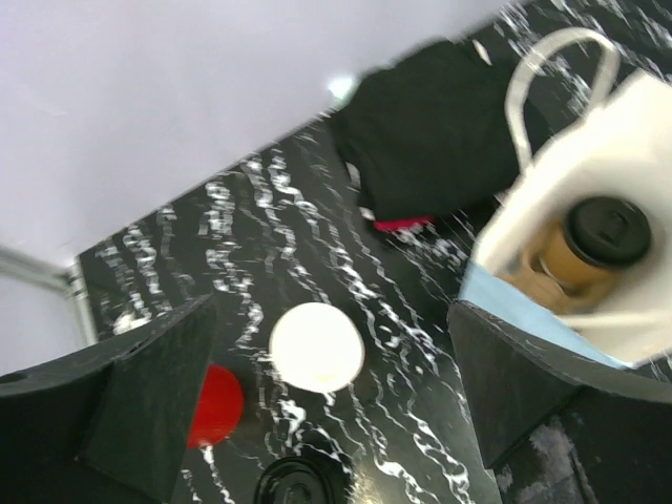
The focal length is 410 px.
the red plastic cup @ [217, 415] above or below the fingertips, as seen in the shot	below
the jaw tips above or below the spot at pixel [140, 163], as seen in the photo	below
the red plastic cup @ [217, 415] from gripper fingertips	41.3 cm
